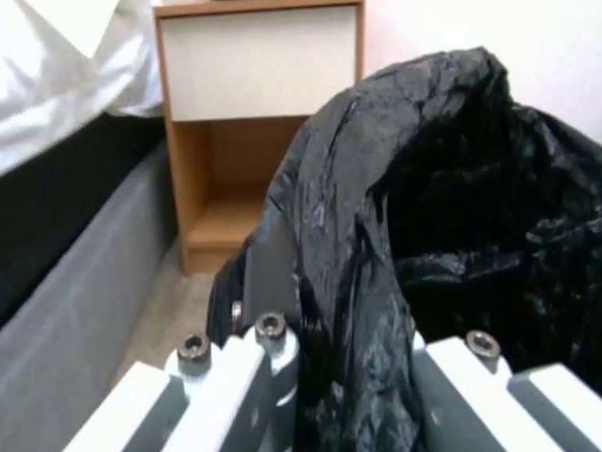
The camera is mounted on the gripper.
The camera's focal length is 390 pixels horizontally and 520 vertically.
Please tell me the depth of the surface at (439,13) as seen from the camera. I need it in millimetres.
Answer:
The distance from the camera to the surface at (439,13) is 1017 millimetres.
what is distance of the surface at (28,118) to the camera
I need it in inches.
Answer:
The surface at (28,118) lies at roughly 16.3 inches from the camera.
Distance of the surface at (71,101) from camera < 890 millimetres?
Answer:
Yes.
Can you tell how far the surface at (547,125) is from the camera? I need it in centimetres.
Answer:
From the viewpoint of this photo, the surface at (547,125) is 19.2 centimetres away.
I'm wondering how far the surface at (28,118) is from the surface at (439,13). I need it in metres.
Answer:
The real-world distance between the surface at (439,13) and the surface at (28,118) is approximately 0.951 metres.
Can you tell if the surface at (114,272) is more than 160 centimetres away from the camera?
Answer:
No.
